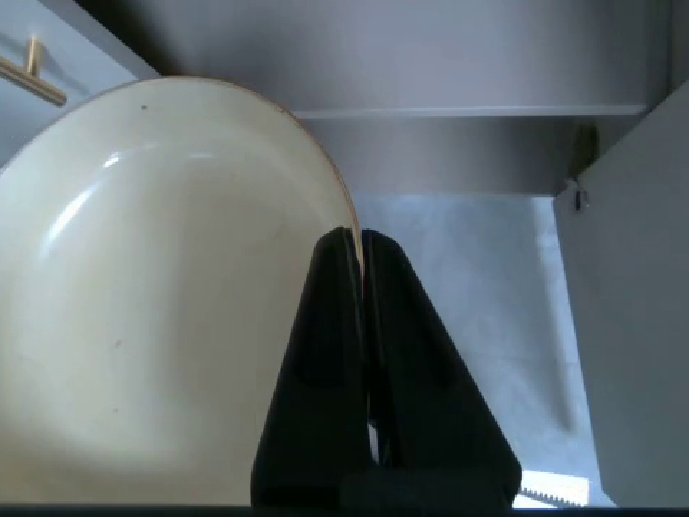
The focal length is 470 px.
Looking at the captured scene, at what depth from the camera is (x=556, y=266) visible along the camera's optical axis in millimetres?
793

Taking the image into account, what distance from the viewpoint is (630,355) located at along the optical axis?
0.486m

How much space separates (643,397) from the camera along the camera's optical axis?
1.536 ft

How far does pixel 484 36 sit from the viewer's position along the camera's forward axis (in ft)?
1.325

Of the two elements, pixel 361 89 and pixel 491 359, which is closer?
pixel 361 89

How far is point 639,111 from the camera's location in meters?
0.391

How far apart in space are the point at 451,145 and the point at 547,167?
139 millimetres

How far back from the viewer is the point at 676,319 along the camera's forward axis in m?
0.385

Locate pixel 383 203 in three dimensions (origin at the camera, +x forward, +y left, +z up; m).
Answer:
(0.856, -0.070, 0.101)

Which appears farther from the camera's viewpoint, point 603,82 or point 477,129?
point 477,129

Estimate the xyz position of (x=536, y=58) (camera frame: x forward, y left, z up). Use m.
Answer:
(0.399, -0.161, 0.169)

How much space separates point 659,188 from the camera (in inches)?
15.36

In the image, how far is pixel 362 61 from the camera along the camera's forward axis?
0.427 m

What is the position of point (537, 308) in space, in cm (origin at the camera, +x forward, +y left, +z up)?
(78.9, -31.8, -8.2)

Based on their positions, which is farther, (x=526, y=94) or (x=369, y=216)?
(x=369, y=216)

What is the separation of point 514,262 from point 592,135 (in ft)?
0.930

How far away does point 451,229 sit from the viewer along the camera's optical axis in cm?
83.1

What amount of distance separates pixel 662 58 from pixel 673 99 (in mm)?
50

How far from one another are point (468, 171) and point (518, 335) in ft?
0.950

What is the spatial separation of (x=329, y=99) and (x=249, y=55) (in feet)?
0.304

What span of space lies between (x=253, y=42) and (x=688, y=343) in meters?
0.456
